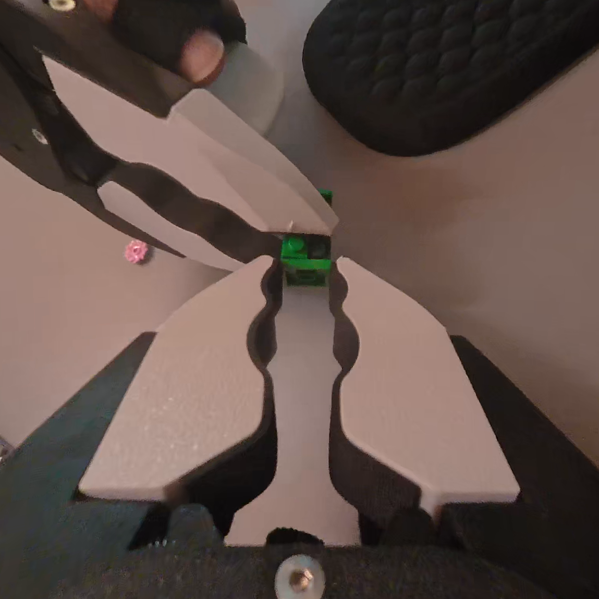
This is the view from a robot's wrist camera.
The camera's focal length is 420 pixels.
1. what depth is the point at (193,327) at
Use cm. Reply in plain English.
9.6 cm from the camera.
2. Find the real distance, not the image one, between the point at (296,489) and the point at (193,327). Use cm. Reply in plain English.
Somewhere around 12.3 cm.
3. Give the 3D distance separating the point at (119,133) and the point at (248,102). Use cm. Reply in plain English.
~4.1 cm
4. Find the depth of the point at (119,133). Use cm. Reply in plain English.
Roughly 12.6 cm.
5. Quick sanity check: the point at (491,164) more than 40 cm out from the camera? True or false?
false
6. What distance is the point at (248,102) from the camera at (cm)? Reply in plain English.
That's 13.3 cm.
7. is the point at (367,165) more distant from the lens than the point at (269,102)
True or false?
true
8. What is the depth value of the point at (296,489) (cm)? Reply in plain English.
18.8 cm or so.
